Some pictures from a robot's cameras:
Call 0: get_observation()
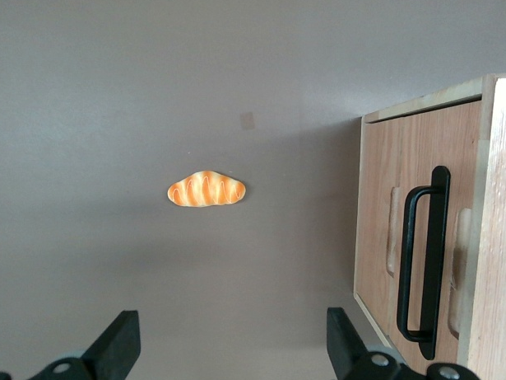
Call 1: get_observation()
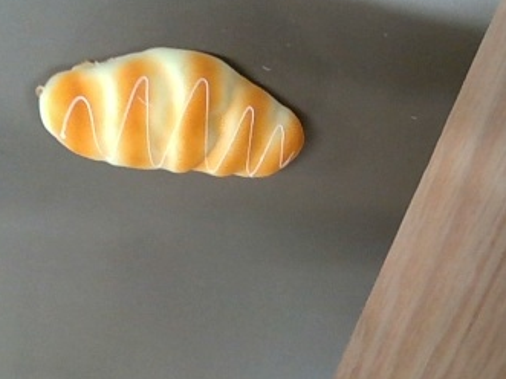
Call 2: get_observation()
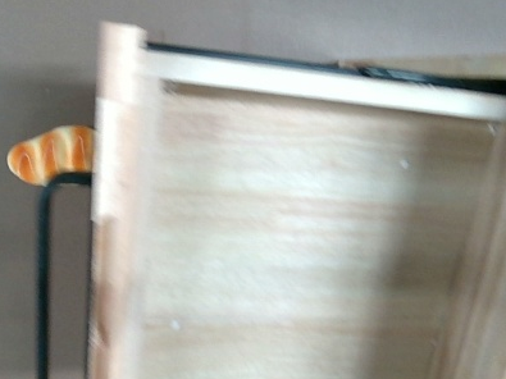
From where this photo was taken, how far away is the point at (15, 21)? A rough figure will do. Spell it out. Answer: forty-eight centimetres
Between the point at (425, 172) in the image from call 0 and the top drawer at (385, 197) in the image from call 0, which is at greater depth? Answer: the top drawer at (385, 197) in the image from call 0
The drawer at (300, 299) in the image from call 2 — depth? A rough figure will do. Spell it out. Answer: thirty-nine centimetres
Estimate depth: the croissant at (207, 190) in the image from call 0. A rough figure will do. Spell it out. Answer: fifty-five centimetres
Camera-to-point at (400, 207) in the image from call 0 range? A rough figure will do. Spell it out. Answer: forty-one centimetres
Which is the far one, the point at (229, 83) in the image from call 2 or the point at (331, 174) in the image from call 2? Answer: the point at (331, 174) in the image from call 2
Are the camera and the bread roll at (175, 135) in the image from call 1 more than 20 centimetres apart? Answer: yep
